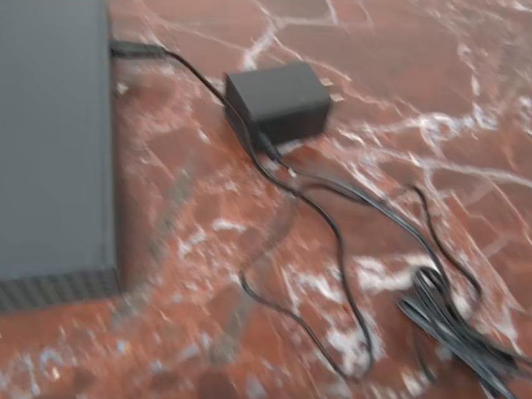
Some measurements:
Estimate the physical length of the plug from the picture.
5.6 cm
